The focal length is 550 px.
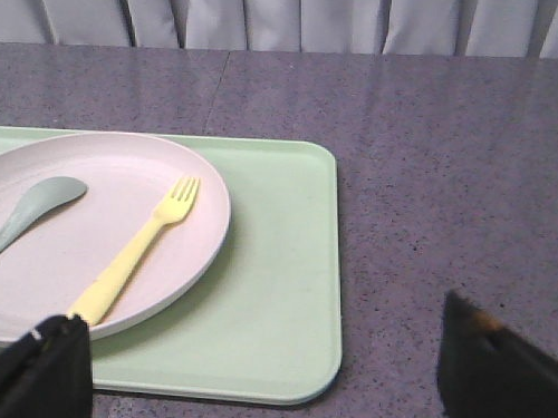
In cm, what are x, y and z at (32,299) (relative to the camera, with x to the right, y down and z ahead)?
(-16.4, 6.0, 36.2)

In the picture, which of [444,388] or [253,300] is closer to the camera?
[444,388]

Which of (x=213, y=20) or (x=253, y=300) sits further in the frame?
(x=213, y=20)

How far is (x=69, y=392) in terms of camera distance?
0.339 ft

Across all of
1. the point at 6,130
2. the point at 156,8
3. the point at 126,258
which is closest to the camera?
the point at 126,258

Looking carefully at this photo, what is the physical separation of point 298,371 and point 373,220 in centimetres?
15.9

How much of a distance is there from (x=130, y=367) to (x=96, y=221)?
0.141 meters

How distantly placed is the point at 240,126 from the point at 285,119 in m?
0.049

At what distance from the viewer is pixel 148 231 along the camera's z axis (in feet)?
1.349

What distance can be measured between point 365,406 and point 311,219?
16.2 cm

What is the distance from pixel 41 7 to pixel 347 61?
15.76 inches

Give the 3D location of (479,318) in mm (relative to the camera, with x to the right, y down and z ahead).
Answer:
(37, 20, 106)

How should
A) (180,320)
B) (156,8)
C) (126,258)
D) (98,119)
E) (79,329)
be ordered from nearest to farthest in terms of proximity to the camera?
(79,329)
(180,320)
(126,258)
(98,119)
(156,8)

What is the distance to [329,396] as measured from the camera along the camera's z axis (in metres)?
0.319

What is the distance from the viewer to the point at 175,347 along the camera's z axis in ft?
1.110

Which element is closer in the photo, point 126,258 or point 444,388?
point 444,388

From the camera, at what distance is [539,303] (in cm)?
38.0

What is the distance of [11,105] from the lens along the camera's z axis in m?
0.586

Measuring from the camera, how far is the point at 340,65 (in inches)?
26.76

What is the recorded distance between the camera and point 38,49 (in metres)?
0.707

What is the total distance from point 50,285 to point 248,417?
0.545 feet

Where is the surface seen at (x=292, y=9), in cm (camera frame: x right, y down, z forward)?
(1.7, -25.0, 68.7)

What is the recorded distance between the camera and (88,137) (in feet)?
1.558
